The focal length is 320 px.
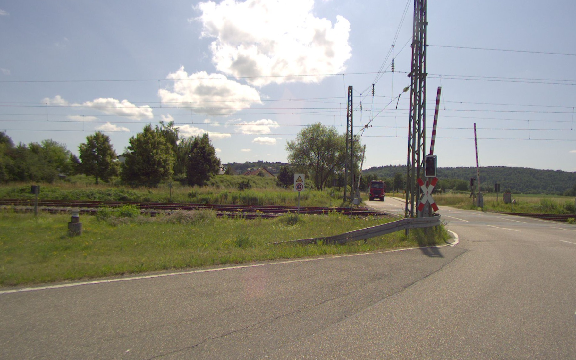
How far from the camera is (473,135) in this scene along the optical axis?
97.3ft

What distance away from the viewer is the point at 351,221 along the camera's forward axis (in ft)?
41.3

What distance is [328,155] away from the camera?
52970mm

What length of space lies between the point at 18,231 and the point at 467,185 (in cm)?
3335

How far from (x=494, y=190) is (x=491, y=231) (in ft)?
77.8

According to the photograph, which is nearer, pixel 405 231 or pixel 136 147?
pixel 405 231

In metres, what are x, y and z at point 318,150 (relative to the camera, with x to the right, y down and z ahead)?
(5.38, -5.08, 56.41)

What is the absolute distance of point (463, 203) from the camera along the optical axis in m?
30.7

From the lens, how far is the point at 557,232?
41.6 ft

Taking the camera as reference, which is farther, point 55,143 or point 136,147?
point 55,143

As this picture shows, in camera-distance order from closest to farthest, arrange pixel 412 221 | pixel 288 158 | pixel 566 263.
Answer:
pixel 566 263 < pixel 412 221 < pixel 288 158

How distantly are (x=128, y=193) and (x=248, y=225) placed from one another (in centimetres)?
2316

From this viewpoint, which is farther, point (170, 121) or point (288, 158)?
point (288, 158)

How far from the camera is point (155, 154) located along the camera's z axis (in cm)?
3976

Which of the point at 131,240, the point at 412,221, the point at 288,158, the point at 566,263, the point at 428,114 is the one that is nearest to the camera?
the point at 566,263

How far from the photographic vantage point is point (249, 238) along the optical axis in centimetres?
837

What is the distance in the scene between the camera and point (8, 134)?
160 feet

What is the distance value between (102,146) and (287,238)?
4346 centimetres

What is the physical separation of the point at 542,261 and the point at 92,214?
16.9 metres

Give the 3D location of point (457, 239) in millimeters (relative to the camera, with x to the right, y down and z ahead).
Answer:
(5322, 1812, 9966)

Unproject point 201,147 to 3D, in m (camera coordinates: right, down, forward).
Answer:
(-13.31, -4.80, 48.64)

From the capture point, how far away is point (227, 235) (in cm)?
855

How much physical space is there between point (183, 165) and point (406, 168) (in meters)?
44.5
